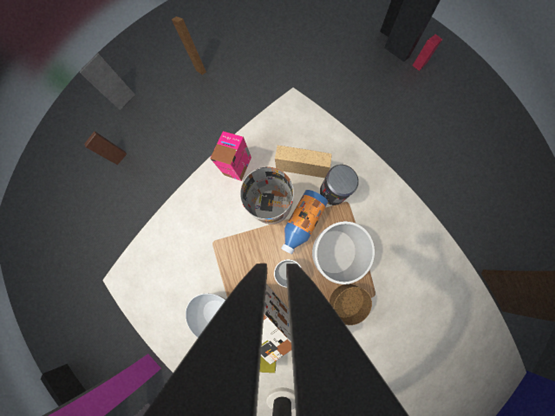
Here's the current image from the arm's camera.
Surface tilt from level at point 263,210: 0 degrees
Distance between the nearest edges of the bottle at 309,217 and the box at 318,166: 5.2 cm
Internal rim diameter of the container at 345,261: 12.3 cm
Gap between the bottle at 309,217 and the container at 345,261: 1.5 cm
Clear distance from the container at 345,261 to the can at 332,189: 5.5 cm
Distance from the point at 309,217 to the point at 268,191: 13.8 cm
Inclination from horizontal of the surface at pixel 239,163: 90 degrees
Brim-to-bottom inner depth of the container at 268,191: 15.0 cm
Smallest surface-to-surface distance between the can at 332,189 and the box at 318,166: 0.7 cm
